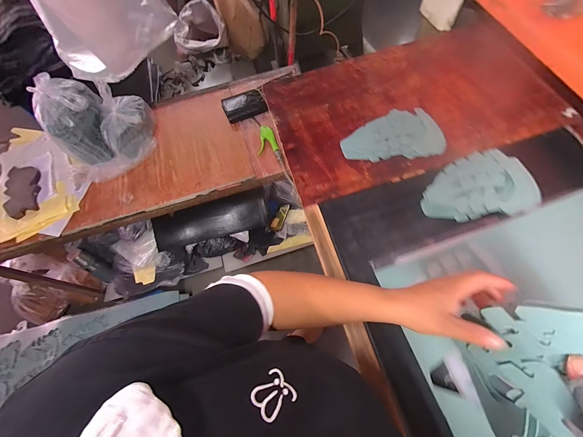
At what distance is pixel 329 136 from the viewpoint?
65.5cm

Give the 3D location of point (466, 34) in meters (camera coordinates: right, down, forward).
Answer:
(0.484, -0.510, 0.727)

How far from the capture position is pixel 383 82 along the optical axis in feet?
2.336

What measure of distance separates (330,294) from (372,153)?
1.307 feet

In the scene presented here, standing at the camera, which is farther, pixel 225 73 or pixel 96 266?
pixel 225 73

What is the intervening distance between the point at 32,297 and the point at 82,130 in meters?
1.106

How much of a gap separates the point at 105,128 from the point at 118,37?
0.324 m

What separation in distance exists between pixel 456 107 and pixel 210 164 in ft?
2.463

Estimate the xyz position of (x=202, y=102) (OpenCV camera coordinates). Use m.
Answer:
(-0.351, -0.458, 1.034)

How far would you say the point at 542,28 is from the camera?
22.57 inches

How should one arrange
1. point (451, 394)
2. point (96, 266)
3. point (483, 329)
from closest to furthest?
point (483, 329) → point (451, 394) → point (96, 266)

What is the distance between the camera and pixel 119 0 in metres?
0.585

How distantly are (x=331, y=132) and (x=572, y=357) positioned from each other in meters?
0.565

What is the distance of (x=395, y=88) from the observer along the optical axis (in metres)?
0.697

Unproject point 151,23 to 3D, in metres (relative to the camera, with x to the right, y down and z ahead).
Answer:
(-0.339, -0.473, 0.635)

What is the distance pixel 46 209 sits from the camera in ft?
2.785

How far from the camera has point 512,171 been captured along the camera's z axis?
0.527 m

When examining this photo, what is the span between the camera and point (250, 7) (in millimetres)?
1860

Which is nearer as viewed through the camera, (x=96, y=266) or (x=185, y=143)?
(x=185, y=143)

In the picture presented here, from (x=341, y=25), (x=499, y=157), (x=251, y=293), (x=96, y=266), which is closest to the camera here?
(x=251, y=293)

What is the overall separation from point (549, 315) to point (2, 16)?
2.711 meters

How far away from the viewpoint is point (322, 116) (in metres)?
0.681

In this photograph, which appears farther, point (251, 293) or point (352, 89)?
point (352, 89)
